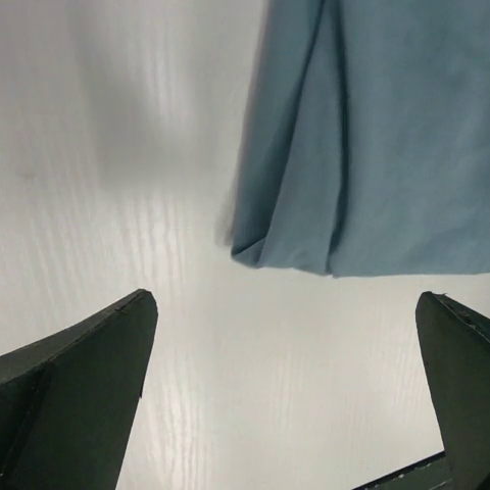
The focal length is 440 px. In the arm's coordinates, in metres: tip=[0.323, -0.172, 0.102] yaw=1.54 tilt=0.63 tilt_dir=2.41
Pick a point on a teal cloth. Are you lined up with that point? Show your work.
Teal cloth: pixel (440, 116)
Where the gripper would land if it went straight down: (219, 218)
Error right in the image ≈ 0.134 m
Error up in the image ≈ 0.044 m
Image right, in the arm's axes = (cos(yaw), sin(yaw)) = (cos(1.54), sin(1.54)) = (0.031, 1.000)
Image up, in the arm's axes = (-sin(yaw), cos(yaw)) = (-1.000, 0.031)
Move = error right × image right + error up × image up = 0.134 × (0.031, 1.000) + 0.044 × (-1.000, 0.031) = (-0.040, 0.135) m
Goal = tip + move = (0.323, -0.172) + (-0.040, 0.135) = (0.283, -0.037) m
Length of the move = √((-0.040)² + 0.135²) = 0.141 m
Lined up (within 0.02 m)? 0.141 ≥ 0.02, so no
